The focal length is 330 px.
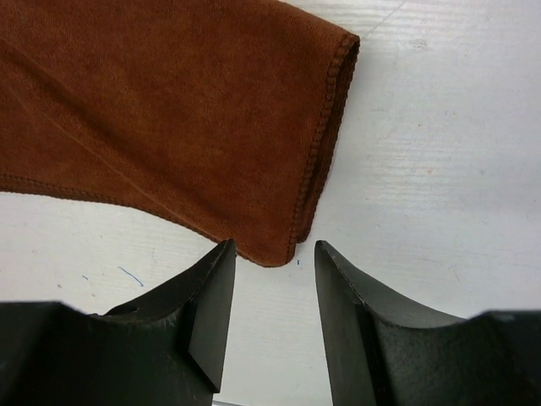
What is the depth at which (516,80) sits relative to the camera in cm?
16.2

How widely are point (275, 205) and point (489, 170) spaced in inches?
4.80

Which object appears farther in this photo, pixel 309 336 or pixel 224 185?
pixel 309 336

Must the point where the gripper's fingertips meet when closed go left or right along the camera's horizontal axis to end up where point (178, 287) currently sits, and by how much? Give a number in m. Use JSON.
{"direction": "left", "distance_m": 0.026}

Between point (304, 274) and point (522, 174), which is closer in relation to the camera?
point (522, 174)

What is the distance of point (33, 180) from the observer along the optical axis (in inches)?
9.27

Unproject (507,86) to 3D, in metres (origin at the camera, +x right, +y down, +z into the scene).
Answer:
(0.115, -0.060, 0.163)

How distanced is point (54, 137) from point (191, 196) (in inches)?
3.89

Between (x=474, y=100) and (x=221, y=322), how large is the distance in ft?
0.53

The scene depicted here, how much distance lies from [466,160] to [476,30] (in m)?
0.06

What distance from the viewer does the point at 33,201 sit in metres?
0.25

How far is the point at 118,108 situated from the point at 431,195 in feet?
0.63

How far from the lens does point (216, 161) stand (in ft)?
0.67

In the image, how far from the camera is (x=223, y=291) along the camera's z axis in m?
0.12

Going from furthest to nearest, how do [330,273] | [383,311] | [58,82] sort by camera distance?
[58,82] > [330,273] > [383,311]

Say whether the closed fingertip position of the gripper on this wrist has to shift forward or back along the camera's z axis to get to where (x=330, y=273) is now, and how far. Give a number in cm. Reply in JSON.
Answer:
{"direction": "back", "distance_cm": 4.1}

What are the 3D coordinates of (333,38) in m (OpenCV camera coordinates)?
(0.026, -0.078, 0.152)

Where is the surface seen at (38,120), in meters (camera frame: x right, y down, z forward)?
(-0.154, -0.057, 0.212)

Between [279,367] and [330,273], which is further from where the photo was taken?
[279,367]

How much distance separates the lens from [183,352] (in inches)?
2.76

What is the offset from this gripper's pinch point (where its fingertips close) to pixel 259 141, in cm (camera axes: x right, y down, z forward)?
(-0.9, -5.6, 4.3)

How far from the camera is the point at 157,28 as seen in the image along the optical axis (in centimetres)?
17.6

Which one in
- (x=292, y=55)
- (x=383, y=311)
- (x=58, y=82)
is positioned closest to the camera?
(x=383, y=311)

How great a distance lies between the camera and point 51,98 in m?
0.20

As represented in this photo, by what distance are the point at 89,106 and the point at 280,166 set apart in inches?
4.80

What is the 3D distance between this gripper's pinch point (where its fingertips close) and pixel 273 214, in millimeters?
59

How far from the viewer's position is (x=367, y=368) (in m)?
0.06
